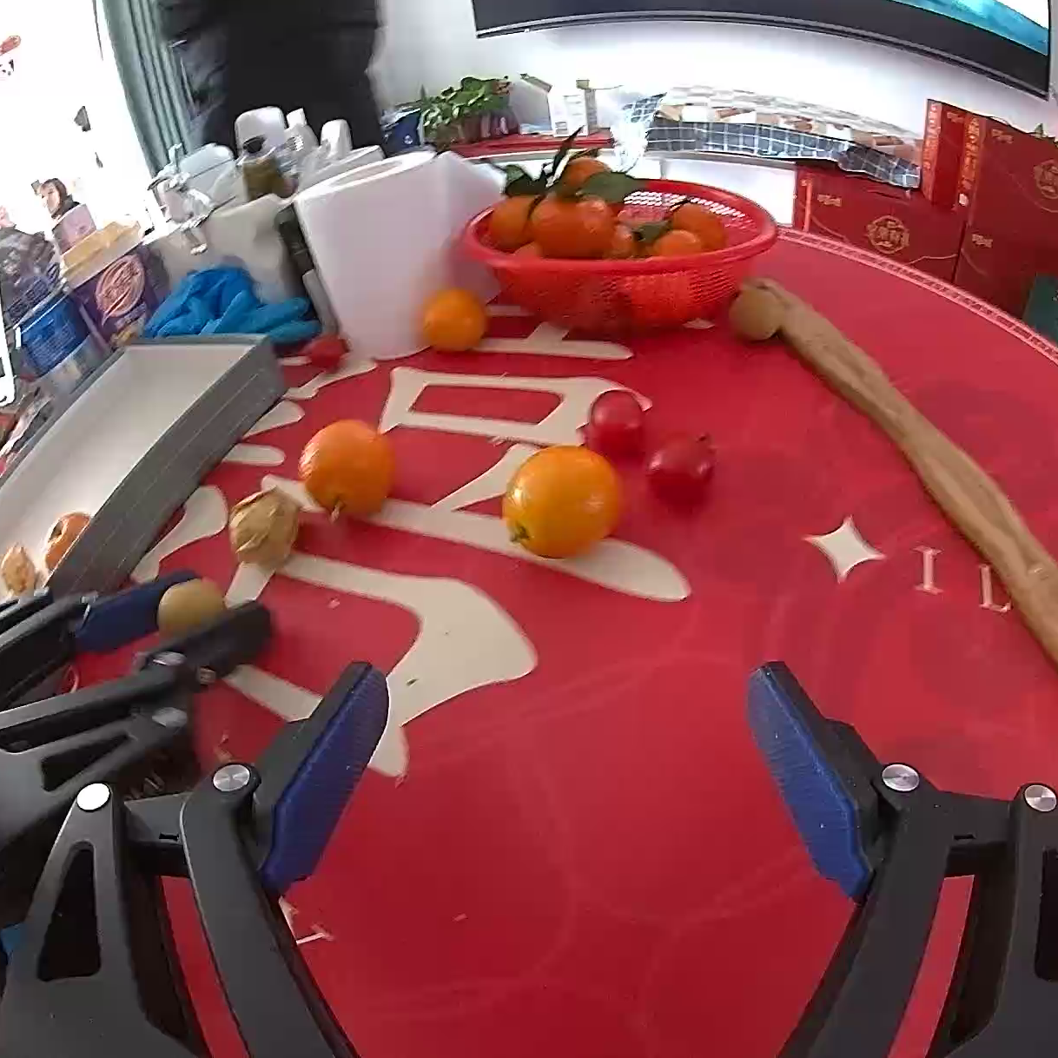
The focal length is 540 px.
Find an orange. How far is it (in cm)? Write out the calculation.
Location: (564, 499)
Endpoints: (502, 502), (622, 502)
Span in the image = 622 - 502 = 120 px
Actual span: about 3.4 cm
Distance = focal length * actual span / span in the image = 540 * 3.4 / 120 = 15.3 cm
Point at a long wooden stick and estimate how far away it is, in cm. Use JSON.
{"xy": [969, 499], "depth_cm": 15.6}
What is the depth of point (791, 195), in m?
1.117
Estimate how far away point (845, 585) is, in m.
0.151
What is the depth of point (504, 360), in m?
0.251
